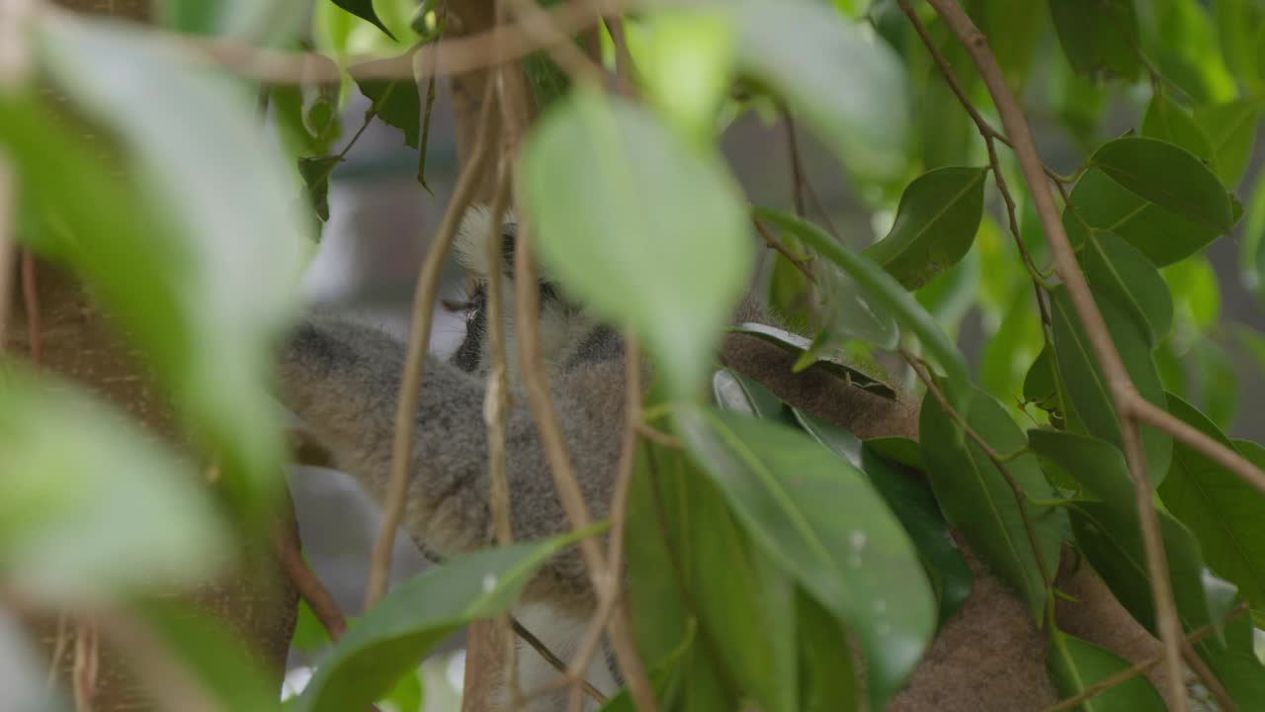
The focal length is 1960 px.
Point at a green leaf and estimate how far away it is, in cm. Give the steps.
Location: (175, 228)
Opposite edges: (87, 23), (277, 483)
Span in pixels = √((277 - 87)² + (483 - 23)²) = 498 px
True span ≈ 12.9 cm
Distance = focal length × true span / span in pixels = 1960 × 12.9 / 498 = 50.8 cm
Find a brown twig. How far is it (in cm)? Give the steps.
Location: (498, 409)
Opposite edges: (502, 154), (514, 706)
Span in pixels = √((514 - 502)² + (706 - 154)²) = 552 px
True span ≈ 20.0 cm
Distance = focal length × true span / span in pixels = 1960 × 20.0 / 552 = 71.0 cm
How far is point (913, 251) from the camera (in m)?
1.025
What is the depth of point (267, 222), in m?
0.508
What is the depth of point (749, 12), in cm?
54.0
